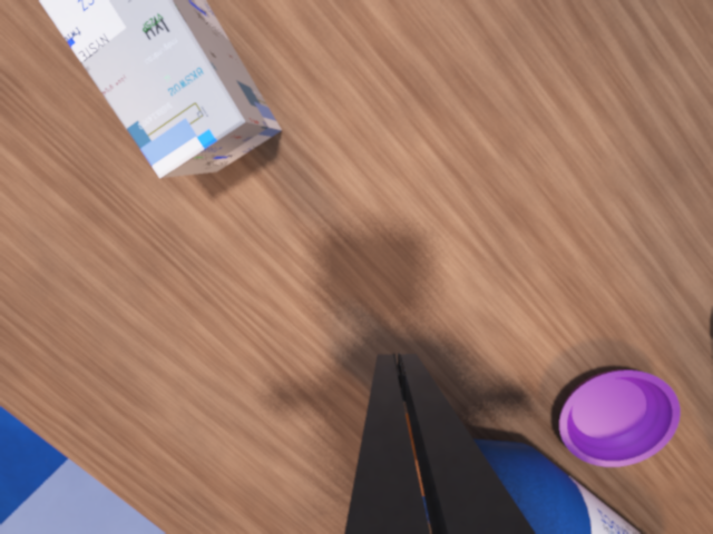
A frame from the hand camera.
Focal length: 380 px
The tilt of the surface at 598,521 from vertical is 17°.
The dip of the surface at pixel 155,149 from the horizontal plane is 0°.
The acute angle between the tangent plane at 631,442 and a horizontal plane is 50°.
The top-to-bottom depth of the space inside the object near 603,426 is 0.8 cm.
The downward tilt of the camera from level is 73°.
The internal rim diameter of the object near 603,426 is 4.4 cm.
